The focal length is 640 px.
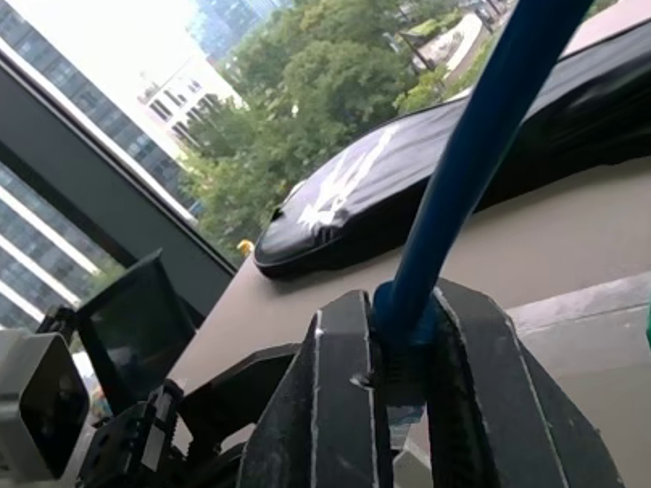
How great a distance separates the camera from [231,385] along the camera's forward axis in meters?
0.249

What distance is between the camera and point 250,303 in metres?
0.676

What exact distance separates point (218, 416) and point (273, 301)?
15.06 inches

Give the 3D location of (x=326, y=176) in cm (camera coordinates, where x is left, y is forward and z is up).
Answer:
(-0.1, 74.6, 7.9)

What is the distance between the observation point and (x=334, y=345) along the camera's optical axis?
0.077 meters

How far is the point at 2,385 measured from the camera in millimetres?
204

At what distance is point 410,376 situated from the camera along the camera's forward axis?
88 millimetres

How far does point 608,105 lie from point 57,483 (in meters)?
0.385

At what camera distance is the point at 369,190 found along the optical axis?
24.02 inches

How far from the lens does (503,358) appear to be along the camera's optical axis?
7.5cm

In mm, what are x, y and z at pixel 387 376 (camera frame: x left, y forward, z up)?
(-9, 89, -18)

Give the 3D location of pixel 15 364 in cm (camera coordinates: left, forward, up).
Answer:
(10.3, 21.1, -4.0)

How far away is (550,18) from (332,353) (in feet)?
0.141

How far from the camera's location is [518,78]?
62 mm

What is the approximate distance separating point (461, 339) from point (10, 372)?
0.589ft

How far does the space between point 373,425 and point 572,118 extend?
41.8 centimetres

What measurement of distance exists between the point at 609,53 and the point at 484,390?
17.54 inches

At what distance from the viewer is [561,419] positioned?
2.65 inches
